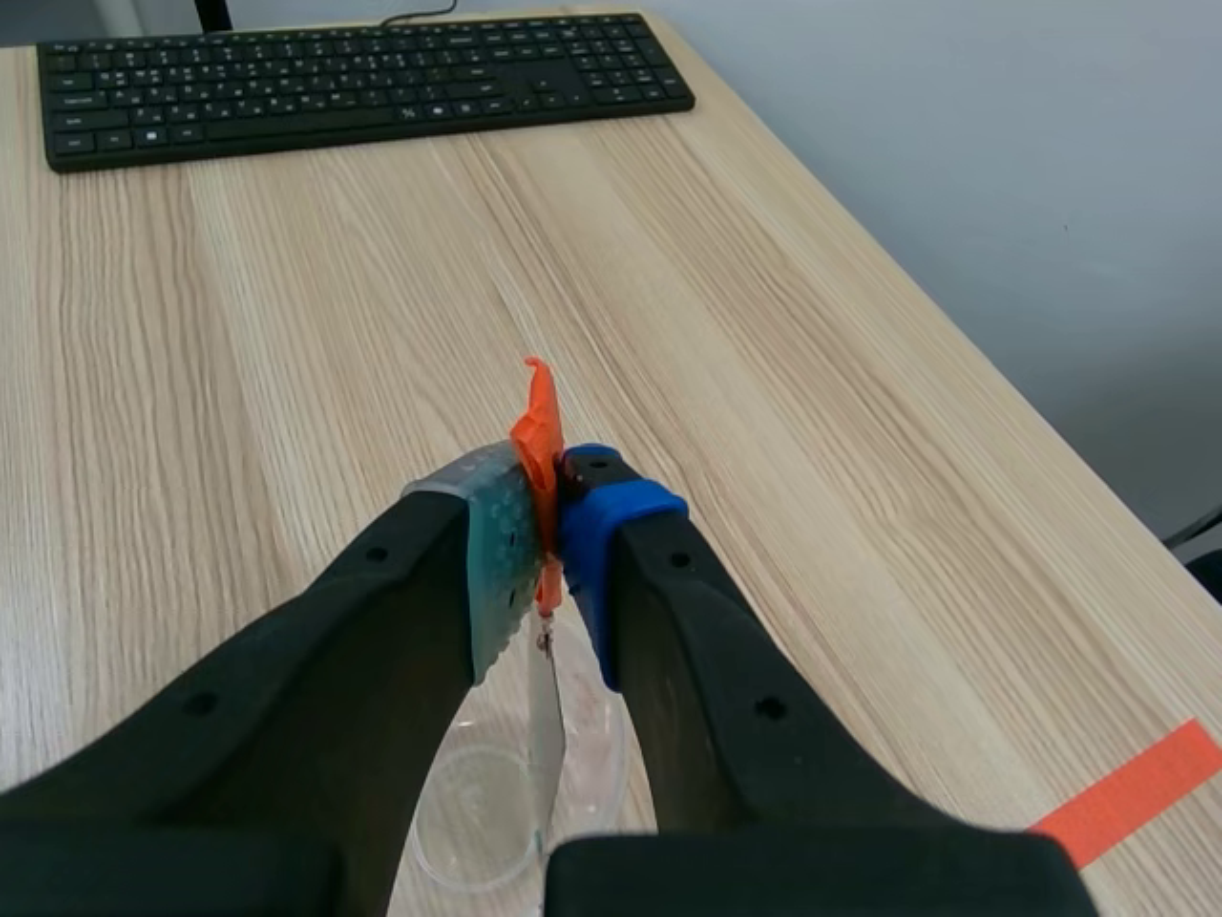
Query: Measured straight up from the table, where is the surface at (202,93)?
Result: around 0.7 in
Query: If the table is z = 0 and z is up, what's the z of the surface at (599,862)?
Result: around 9.6 in
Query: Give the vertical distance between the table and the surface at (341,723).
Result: around 8.4 in
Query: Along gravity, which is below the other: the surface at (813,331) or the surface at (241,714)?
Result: the surface at (813,331)
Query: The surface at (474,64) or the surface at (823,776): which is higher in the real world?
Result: the surface at (823,776)
